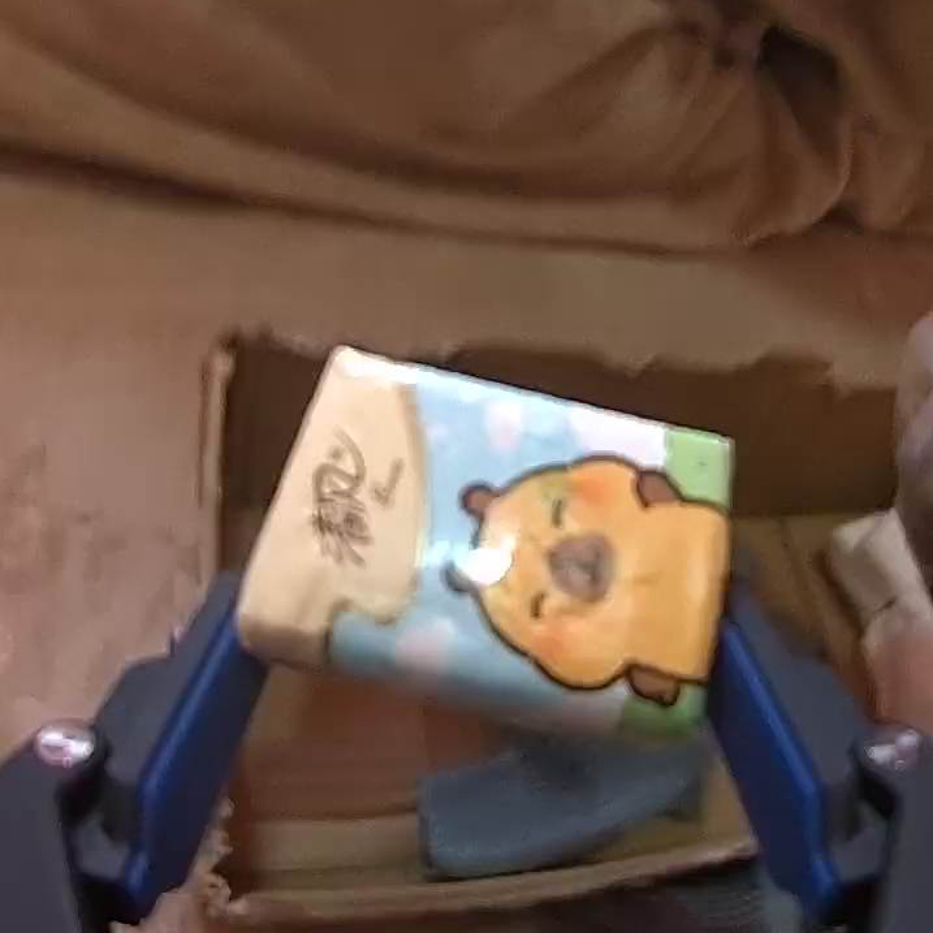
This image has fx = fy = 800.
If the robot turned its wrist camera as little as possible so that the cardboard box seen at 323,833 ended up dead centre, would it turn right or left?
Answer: left
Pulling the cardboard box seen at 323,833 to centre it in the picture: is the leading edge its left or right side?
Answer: right
